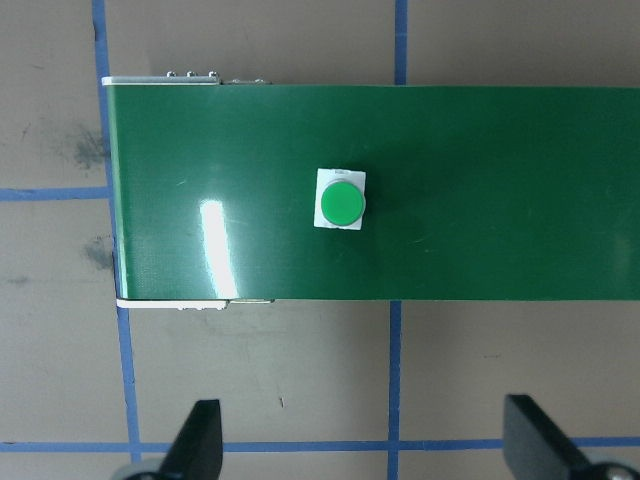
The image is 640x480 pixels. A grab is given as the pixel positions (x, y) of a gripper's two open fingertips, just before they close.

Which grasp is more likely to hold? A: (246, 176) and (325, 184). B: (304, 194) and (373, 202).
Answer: B

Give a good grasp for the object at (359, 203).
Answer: [[300, 195], [378, 203]]

